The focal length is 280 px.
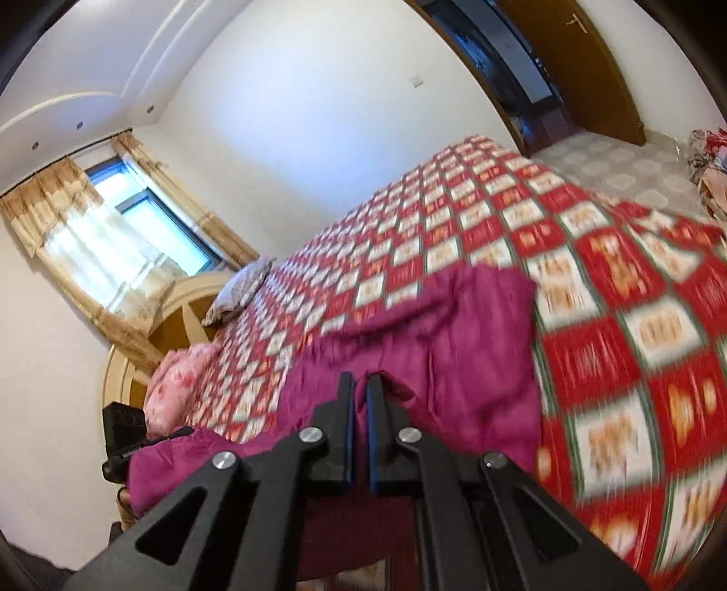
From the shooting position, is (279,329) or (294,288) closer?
(279,329)

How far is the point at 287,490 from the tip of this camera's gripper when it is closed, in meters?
0.074

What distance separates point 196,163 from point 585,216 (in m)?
3.012

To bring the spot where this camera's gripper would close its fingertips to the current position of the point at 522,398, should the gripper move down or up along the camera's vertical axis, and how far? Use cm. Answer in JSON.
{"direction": "down", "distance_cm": 5.0}

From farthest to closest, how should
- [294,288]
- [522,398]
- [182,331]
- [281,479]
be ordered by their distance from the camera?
[182,331]
[294,288]
[522,398]
[281,479]

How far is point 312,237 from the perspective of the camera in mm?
2611

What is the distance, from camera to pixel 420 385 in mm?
326

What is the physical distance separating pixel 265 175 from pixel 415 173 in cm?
163.2

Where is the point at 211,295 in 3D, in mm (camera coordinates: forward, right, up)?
(1865, -1054, 111)

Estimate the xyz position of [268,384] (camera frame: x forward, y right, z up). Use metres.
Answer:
(0.690, -0.226, -0.193)

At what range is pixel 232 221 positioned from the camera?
2408mm

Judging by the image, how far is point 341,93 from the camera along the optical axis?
174.3cm

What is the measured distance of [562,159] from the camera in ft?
4.778

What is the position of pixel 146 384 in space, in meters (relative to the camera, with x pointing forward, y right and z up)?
(1.254, -1.218, -0.430)

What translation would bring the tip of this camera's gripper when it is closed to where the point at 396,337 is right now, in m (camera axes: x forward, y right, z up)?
(0.285, 0.061, -0.004)

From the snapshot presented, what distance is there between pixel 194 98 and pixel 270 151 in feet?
3.551

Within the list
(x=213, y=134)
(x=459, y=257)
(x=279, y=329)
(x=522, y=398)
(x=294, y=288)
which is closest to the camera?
(x=522, y=398)

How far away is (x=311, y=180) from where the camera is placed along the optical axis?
7.411 feet

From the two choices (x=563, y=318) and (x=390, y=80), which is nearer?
(x=563, y=318)

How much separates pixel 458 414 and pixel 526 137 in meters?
3.032

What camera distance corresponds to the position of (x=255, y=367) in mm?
846

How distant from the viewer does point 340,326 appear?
0.635 meters

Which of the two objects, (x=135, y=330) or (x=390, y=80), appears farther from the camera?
(x=390, y=80)

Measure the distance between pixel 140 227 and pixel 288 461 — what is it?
248.2cm

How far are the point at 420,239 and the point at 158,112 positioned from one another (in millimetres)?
3100

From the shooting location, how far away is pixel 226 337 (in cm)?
147.0

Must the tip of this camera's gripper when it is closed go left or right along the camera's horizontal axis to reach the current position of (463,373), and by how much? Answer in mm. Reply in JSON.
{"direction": "right", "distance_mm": 125}
